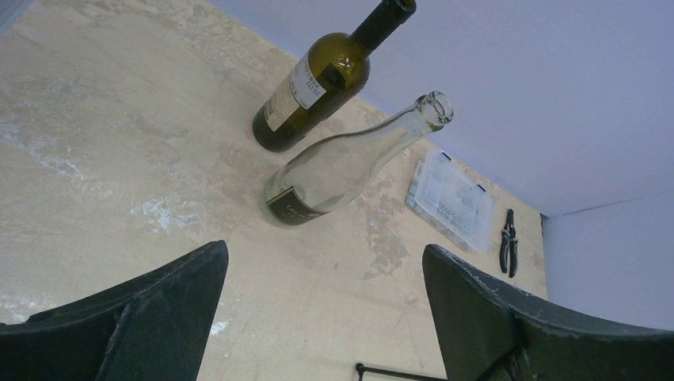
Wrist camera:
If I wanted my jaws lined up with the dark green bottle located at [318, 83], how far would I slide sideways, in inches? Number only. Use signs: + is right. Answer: -0.7
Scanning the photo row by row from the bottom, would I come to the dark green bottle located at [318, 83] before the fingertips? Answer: no
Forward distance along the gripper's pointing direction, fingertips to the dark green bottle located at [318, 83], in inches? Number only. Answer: 10.3
